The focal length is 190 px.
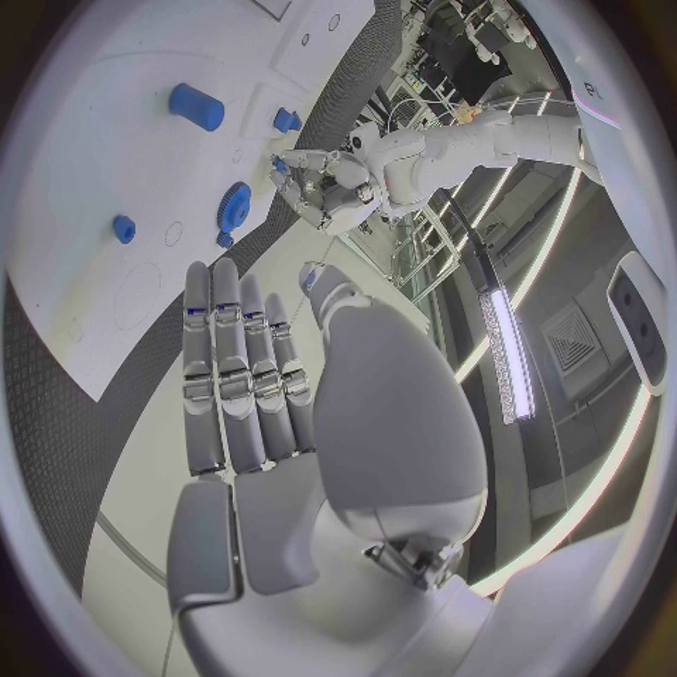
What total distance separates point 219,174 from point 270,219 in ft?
0.86

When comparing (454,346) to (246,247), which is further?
(454,346)

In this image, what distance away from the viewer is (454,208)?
0.53 meters

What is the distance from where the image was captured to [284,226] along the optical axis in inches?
21.46

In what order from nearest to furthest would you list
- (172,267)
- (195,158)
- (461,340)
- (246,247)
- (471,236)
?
(195,158) → (172,267) → (246,247) → (471,236) → (461,340)

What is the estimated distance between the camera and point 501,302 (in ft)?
1.56

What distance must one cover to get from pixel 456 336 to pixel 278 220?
213.0cm

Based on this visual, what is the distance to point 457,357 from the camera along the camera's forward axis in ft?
5.88

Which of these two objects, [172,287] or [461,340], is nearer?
[172,287]

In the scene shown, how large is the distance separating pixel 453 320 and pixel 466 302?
263mm

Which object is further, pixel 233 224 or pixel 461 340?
pixel 461 340

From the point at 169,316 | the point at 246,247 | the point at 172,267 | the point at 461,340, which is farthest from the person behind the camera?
the point at 461,340

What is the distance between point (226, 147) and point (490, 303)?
73.8 centimetres

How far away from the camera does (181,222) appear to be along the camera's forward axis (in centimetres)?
14.3

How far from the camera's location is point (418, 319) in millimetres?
1225

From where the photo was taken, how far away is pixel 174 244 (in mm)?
150

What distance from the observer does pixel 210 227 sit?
201 millimetres

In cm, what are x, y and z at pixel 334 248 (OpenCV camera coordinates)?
(1.4, -41.0, 103.8)

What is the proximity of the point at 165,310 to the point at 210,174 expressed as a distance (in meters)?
0.15

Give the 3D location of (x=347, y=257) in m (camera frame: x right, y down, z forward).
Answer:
(0.087, -0.374, 1.054)

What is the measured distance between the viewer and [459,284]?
2.10 m

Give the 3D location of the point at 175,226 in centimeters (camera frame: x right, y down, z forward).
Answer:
(-15.7, -9.0, 13.8)

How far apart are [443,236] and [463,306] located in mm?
1338
